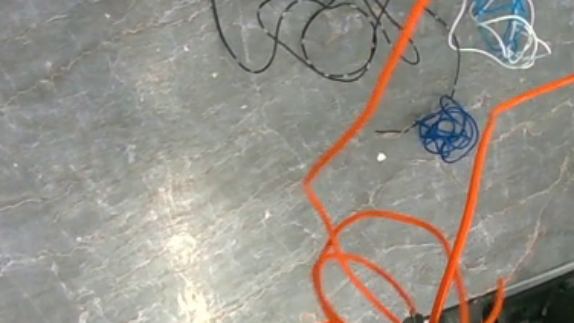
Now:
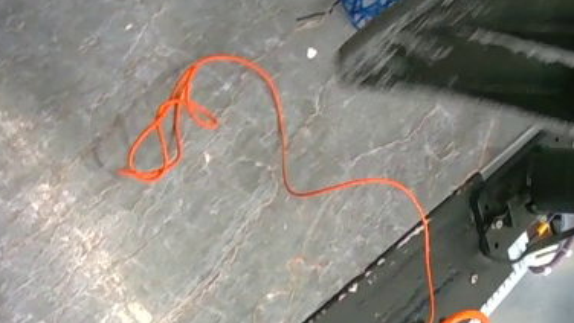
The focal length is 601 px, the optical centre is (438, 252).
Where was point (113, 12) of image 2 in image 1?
[236, 95]
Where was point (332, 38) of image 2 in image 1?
[402, 151]
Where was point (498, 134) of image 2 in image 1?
[530, 262]
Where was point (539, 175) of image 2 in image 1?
[555, 309]
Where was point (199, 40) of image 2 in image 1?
[293, 127]
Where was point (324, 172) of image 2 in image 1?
[359, 251]
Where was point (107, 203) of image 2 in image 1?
[179, 227]
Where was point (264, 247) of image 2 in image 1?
[287, 296]
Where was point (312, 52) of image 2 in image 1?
[381, 157]
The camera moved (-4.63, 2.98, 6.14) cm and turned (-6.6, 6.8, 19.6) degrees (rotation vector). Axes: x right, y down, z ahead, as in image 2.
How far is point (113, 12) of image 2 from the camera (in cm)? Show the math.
Match in image 1: (236, 95)
Lens distortion: small
Corrected for the turn = (236, 95) rotated by (6.6, -6.8, -19.6) degrees = (88, 107)
Parallax in y = 107 - 12 = 95 px
Pixels from centre = 107 - 252 = -145 px
Depth = (focal length * move down - pixels from centre * move ahead) / parallax = (601 * 2.98 - (-145) * 6.14) / 95 = (1790.98 - (-890.3)) / 95 = 2681.28 / 95 = 28.2 cm
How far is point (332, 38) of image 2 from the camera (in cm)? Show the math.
Match in image 1: (402, 151)
Lens distortion: small
Corrected for the turn = (402, 151) rotated by (6.6, -6.8, -19.6) degrees = (284, 108)
Parallax in y = 108 - 38 = 70 px
Pixels from centre = 108 - 252 = -144 px
Depth = (focal length * move down - pixels from centre * move ahead) / parallax = (601 * 2.98 - (-144) * 6.14) / 70 = (1790.98 - (-884.16)) / 70 = 2675.14 / 70 = 38.2 cm
